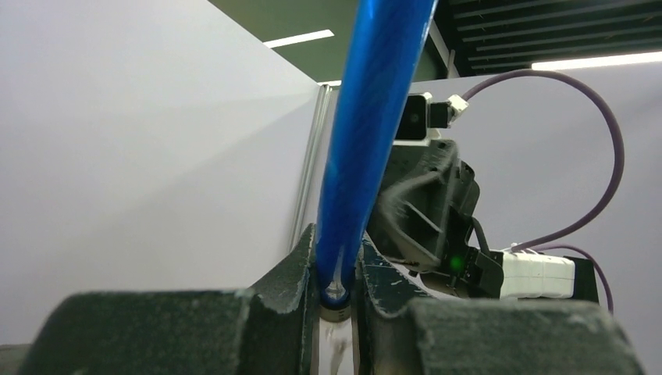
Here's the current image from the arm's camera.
[INFO] the point at 406,111 or the point at 540,152 farther away: The point at 540,152
[INFO] straight-line distance the point at 540,152 to the point at 406,111: 68.1 centimetres
[INFO] the point at 87,312 camera depth: 3.3 centimetres
[INFO] farther target (the point at 489,284, the point at 99,147): The point at 99,147
